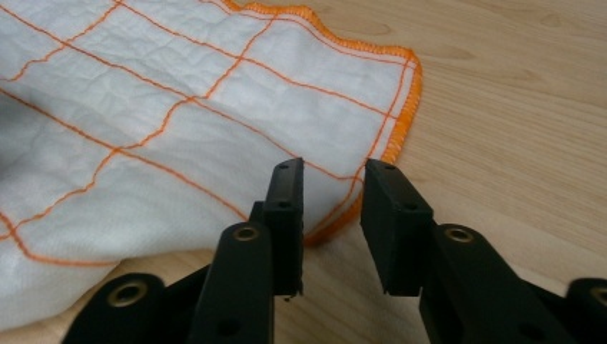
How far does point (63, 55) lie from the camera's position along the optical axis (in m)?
0.178

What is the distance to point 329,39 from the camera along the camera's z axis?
0.187m

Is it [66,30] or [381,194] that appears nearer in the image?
[381,194]

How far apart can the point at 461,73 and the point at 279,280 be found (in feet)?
0.523

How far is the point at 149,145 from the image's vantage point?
0.143 metres

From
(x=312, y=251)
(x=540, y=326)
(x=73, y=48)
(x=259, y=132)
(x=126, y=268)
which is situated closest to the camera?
(x=540, y=326)

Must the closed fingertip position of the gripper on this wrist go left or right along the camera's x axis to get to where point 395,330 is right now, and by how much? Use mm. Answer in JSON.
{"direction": "right", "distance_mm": 24}

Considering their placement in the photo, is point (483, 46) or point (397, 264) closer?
point (397, 264)

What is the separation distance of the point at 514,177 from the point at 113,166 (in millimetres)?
179

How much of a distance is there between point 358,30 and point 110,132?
5.91 inches

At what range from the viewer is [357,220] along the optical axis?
12.9cm

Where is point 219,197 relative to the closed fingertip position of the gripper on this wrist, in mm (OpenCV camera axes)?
(-41, 3, 6)

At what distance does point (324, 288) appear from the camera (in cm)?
11.6

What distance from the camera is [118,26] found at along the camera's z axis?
0.631 ft

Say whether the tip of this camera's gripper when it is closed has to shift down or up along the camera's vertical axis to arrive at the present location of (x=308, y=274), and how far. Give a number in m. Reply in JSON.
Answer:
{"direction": "down", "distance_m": 0.032}

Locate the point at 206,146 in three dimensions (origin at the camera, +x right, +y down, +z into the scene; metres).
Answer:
(-0.044, -0.011, 0.142)

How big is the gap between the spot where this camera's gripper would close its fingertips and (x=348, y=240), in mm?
26

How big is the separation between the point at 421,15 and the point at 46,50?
230 millimetres

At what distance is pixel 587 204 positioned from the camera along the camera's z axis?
13.4cm

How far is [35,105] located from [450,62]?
0.733ft

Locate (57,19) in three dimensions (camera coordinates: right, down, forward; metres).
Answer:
(-0.154, -0.096, 0.195)

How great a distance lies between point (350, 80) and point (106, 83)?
0.425 ft

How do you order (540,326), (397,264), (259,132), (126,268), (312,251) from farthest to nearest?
(259,132)
(312,251)
(126,268)
(397,264)
(540,326)

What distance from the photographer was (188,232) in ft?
0.342

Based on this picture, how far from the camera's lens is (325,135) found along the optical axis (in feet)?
0.495

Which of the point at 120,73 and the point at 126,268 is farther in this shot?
the point at 120,73

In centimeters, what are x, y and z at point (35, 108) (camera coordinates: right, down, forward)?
(-13.4, -3.2, 15.5)
